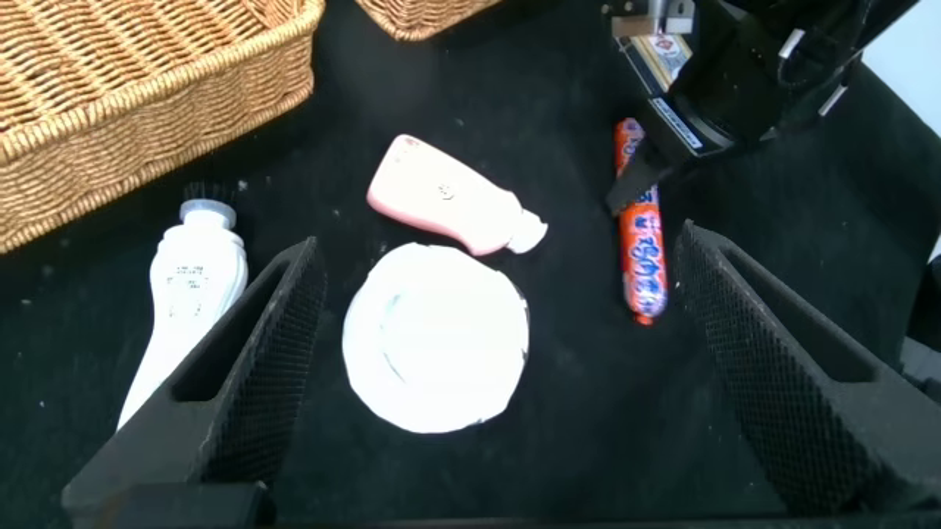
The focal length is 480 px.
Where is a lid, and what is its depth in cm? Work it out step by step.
Pixel: (435, 338)
Endpoints: (394, 425), (476, 260)
Size in pixels = √((476 − 394)² + (425 − 260)²) = 184 px
Real size ≈ 10.0 cm
Depth = focal length × real size / size in pixels = 480 × 10.0 / 184 = 26.1 cm
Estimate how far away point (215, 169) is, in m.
0.28
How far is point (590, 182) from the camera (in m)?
0.37
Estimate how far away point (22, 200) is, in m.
0.22
